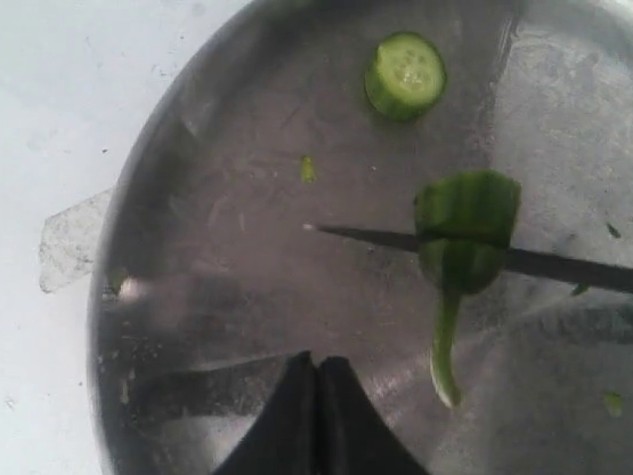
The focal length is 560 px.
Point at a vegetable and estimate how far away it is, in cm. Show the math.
Pixel: (405, 82)
Edges: (381, 113), (428, 42)
Size in the image = √((428 − 381)² + (113 − 42)²) = 85 px
Actual size ≈ 2.7 cm
Distance from the camera = focal length × actual size / size in the image = 560 × 2.7 / 85 = 17.8 cm
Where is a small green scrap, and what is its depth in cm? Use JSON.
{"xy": [613, 400], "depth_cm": 19.5}
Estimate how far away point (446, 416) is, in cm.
18.6
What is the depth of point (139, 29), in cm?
18.1
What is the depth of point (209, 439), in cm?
17.1
